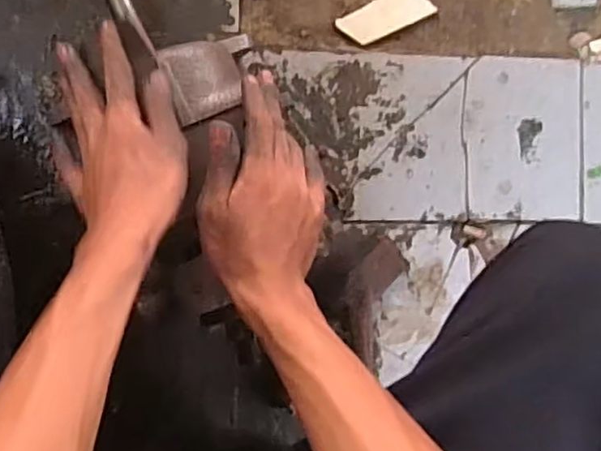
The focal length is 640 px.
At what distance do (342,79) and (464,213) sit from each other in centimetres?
20.7

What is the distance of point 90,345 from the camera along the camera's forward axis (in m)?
0.354

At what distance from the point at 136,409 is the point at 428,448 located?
38.9 centimetres

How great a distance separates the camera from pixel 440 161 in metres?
0.736

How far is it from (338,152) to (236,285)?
1.028 feet

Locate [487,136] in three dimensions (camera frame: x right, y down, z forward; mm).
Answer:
(215, -104, 744)

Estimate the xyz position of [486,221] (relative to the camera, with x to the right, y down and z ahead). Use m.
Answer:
(0.213, -0.006, 0.751)

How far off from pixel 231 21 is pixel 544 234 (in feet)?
1.350

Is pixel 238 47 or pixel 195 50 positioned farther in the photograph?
pixel 238 47

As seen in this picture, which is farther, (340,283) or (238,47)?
(340,283)

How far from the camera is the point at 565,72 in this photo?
0.761m

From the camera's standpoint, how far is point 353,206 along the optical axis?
720mm

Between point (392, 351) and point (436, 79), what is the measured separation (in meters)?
0.310

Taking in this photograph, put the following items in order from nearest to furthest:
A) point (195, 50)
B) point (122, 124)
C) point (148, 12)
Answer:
point (122, 124), point (195, 50), point (148, 12)

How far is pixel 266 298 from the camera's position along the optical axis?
42.8 centimetres

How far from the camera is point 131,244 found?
0.386 m

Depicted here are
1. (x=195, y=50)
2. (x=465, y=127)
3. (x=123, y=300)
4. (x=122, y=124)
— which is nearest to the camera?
(x=123, y=300)

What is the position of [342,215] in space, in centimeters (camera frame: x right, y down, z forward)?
(4.6, -1.3, 71.7)

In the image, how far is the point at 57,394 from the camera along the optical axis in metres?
0.331

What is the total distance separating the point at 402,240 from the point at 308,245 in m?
0.285

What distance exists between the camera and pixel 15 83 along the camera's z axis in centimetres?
64.0

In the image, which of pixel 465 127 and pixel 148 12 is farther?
pixel 465 127

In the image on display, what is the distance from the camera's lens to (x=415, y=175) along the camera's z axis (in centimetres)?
73.2
